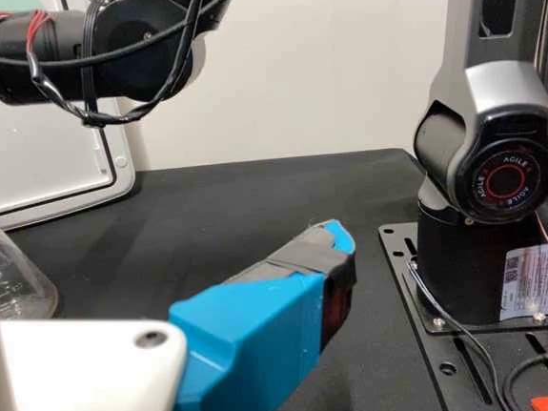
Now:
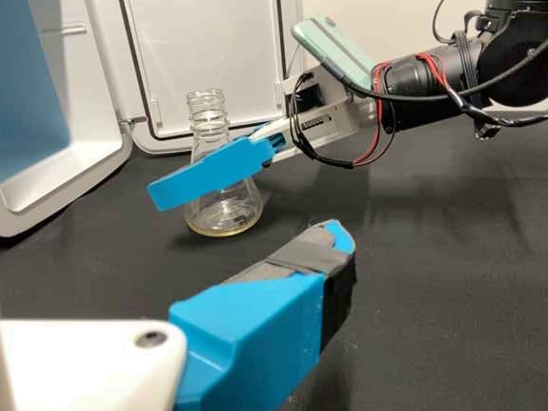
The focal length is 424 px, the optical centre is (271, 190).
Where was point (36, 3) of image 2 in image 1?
out of view
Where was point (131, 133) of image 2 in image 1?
out of view
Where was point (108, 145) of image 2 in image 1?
out of view
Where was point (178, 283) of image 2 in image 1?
out of view
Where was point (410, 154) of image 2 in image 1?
[234, 211]
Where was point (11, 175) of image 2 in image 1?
out of view
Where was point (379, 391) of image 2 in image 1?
out of view
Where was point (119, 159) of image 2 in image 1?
out of view
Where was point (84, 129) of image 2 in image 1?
out of view
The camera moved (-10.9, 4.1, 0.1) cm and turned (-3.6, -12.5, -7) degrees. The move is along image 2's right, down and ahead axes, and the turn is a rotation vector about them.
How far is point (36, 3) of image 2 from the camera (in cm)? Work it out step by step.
Same point in image 1: out of view, so can't triangulate
Depth ≈ 55.1 cm
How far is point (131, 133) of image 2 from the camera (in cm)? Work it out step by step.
Same point in image 1: out of view, so can't triangulate
Depth ≈ 63.3 cm
